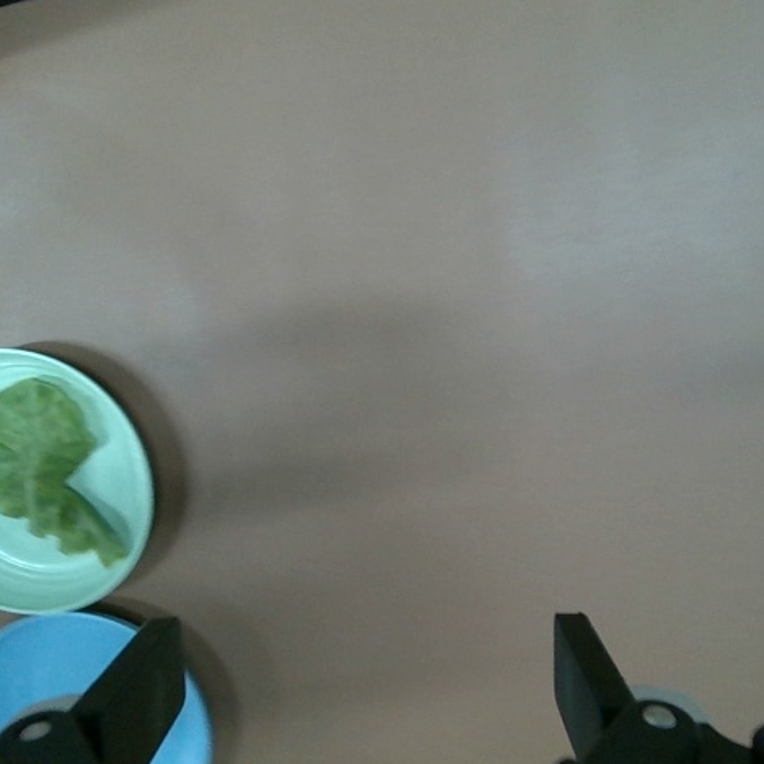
Along the approach direction, how far must the gripper still advance to reach the blue plate at (41, 660)?
Answer:
Approx. 0.303 m.
Sideways and up-down adjustment to point the claw at the blue plate at (41, 660)?
Answer:
Left by 0.274 m, down by 0.183 m.
How far forward until the jaws are level with the wrinkly green lettuce leaf at (26, 439)?
Answer:
Approx. 0.288 m.
The wrinkly green lettuce leaf at (26, 439): left or right of the hand?
Answer:
Left.
